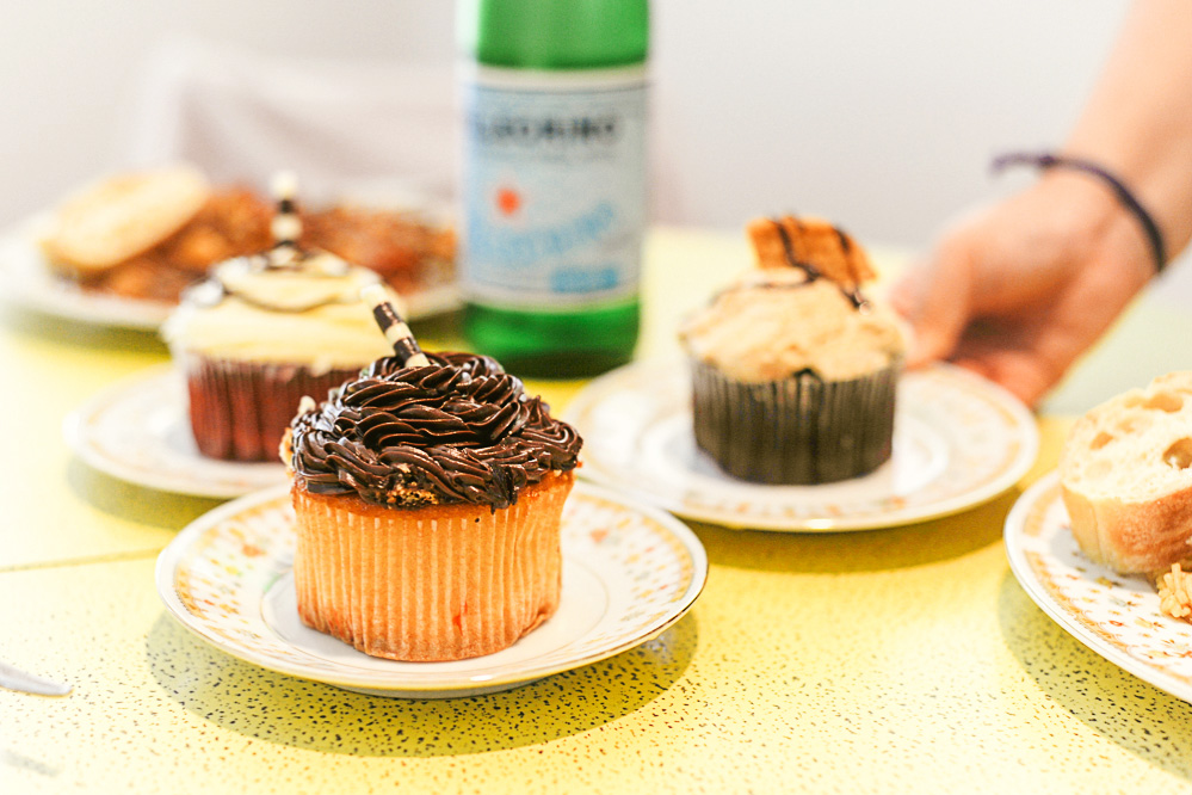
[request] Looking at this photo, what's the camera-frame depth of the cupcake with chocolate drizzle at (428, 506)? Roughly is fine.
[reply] Its depth is about 0.49 m.
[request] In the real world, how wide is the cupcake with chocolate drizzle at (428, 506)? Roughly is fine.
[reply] I'd estimate 0.07 m.
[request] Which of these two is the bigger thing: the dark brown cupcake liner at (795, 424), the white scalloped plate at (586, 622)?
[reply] It's the white scalloped plate.
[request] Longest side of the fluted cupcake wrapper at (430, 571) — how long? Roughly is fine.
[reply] Approximately 0.07 m.
